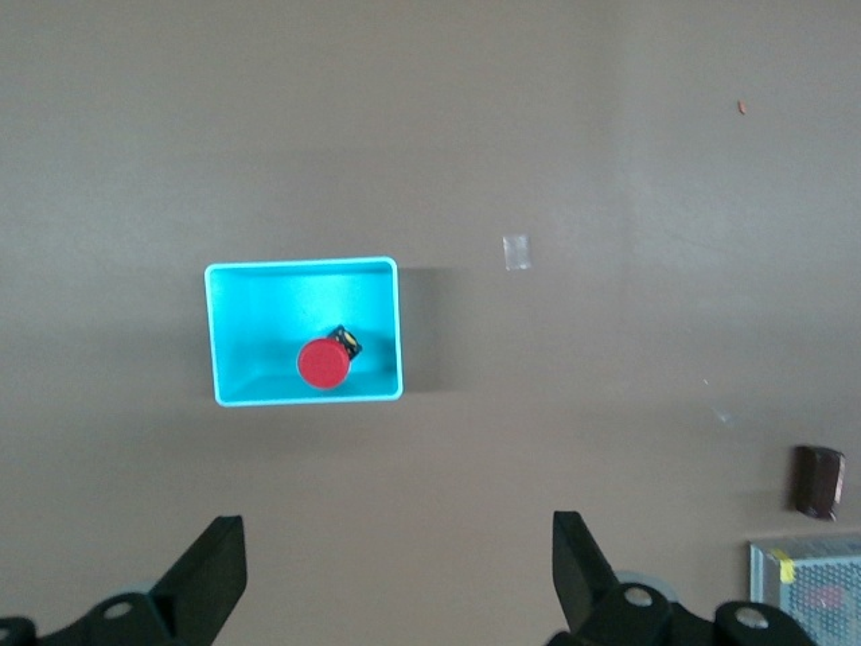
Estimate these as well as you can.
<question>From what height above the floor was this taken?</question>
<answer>around 46.1 centimetres</answer>
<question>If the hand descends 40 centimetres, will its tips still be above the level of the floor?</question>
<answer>no</answer>
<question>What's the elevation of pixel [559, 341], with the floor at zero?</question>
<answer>around 0.0 centimetres</answer>
